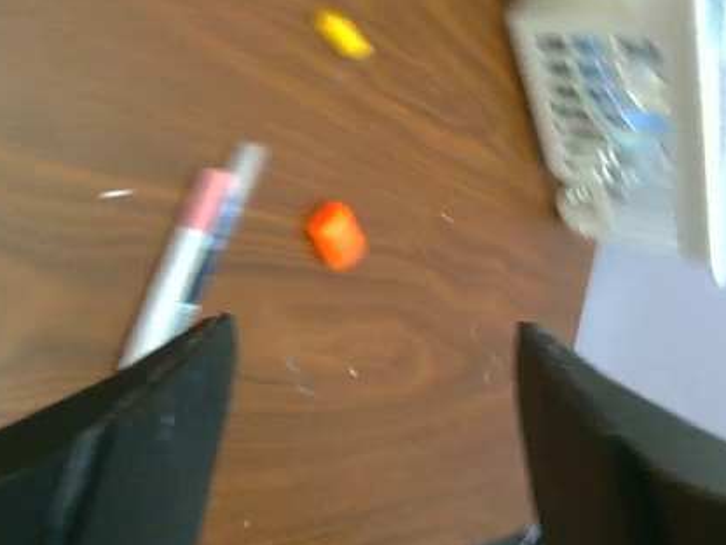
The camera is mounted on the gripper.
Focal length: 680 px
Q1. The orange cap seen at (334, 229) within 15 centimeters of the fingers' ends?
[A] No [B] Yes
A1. [A] No

